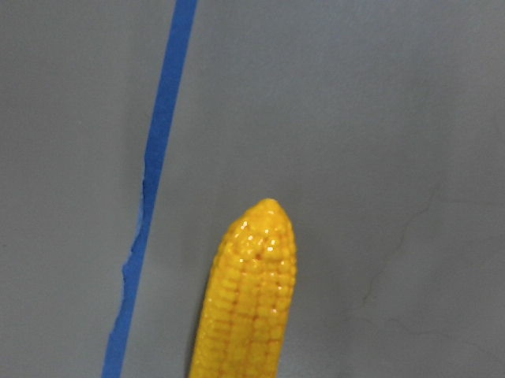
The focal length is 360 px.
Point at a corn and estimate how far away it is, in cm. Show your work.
Location: (253, 273)
Opposite edges: (208, 283), (290, 300)
Span in the image = sqrt((290 - 208)**2 + (300 - 283)**2) = 84 px
Actual span ~ 3.6 cm
Distance = focal length * actual span / span in the image = 360 * 3.6 / 84 = 15.4 cm
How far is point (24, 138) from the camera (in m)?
0.183
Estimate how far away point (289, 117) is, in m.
0.176
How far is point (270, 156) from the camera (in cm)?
17.9
